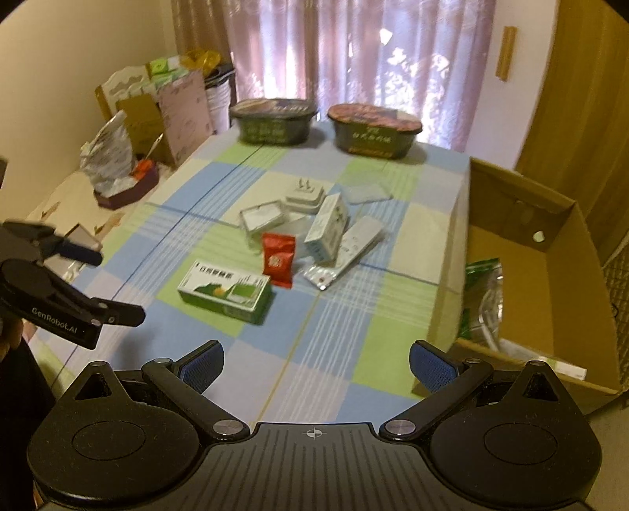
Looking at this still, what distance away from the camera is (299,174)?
563 mm

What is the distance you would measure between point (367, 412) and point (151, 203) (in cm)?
53.7

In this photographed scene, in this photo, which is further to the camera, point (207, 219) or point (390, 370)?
point (207, 219)

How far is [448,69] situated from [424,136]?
16.59 inches

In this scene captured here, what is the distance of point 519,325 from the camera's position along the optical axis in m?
0.343

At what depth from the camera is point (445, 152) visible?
64.2cm

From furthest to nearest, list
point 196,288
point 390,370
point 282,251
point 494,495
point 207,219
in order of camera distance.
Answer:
point 207,219 > point 282,251 > point 196,288 > point 390,370 > point 494,495

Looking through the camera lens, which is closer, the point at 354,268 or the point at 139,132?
the point at 354,268

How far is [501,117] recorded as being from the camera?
73.0 centimetres

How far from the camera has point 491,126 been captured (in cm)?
84.4

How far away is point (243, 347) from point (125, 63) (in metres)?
1.917

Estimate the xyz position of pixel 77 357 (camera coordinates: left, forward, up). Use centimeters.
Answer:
(34.2, 31.2, -12.3)

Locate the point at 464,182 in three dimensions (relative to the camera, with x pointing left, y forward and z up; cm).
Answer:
(-21.8, 37.1, 13.0)

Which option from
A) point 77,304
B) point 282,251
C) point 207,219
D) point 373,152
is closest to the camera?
point 77,304

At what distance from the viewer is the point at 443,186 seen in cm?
54.6

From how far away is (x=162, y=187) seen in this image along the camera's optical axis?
0.553 meters

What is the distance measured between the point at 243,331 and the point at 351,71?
1474 mm

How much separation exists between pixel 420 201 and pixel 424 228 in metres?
0.077

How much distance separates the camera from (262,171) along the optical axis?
1.884 ft

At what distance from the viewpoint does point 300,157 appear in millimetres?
607

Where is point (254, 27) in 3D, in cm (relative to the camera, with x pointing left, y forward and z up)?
(32.0, 117.6, 134.3)

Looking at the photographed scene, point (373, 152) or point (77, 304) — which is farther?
point (373, 152)

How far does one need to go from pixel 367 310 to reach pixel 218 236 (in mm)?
262
